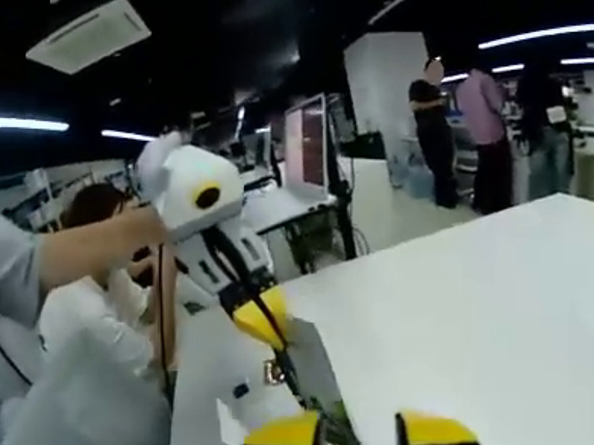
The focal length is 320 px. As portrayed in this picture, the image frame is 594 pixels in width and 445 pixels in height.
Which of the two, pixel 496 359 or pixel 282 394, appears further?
pixel 282 394

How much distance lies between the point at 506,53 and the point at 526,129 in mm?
2694

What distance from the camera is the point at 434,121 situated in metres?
2.812

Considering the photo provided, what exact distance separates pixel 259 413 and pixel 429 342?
24.0 centimetres

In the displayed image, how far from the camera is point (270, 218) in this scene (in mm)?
722

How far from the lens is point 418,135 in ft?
9.794

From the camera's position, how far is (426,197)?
3.390 metres

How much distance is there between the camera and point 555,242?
50.9 centimetres

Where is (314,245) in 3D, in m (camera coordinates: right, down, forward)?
(0.116, 0.157, 2.134)

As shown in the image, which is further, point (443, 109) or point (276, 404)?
point (443, 109)

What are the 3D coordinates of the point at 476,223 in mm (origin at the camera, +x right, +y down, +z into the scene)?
(448, -10, 715)

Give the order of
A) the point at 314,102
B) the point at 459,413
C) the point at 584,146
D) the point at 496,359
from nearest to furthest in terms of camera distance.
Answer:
the point at 459,413, the point at 496,359, the point at 314,102, the point at 584,146

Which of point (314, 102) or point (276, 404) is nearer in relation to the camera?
point (276, 404)

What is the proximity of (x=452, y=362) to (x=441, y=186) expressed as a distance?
3024mm

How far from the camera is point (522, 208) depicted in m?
0.732

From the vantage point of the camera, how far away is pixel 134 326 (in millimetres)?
888

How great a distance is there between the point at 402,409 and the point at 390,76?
4.504m

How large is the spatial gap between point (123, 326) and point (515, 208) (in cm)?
110.1

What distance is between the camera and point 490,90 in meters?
2.083

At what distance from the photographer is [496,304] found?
396 millimetres

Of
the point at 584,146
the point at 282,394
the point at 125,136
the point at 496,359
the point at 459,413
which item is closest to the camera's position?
the point at 459,413

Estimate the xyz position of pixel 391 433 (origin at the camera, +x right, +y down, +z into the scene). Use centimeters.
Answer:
(8.7, 21.0, 25.7)

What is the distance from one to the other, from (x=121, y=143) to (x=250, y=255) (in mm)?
5247
